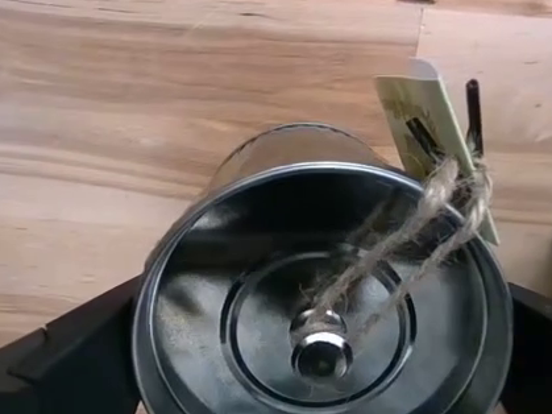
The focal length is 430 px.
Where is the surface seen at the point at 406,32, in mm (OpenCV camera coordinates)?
(48, -65, 159)

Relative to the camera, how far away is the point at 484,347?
0.280ft

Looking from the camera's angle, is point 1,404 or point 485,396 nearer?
point 1,404

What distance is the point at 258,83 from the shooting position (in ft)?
0.54

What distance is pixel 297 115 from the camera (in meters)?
0.17

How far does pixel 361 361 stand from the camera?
0.288 ft

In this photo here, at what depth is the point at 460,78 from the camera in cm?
16.3

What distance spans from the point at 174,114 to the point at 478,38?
0.12 m

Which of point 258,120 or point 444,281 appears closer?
point 444,281

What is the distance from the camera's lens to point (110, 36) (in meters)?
0.16

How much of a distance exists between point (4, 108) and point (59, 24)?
4.0 cm

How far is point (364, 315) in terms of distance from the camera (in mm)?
85

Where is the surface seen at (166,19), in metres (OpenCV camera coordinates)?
(-0.040, -0.069, 0.159)

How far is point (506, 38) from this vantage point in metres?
0.16

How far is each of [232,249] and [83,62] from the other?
0.12 metres

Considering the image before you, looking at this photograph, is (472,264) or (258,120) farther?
(258,120)

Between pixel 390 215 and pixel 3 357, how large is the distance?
6.9 cm

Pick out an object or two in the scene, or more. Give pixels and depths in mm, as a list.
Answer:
- silvery-grey jar holder (326,321): 82 mm
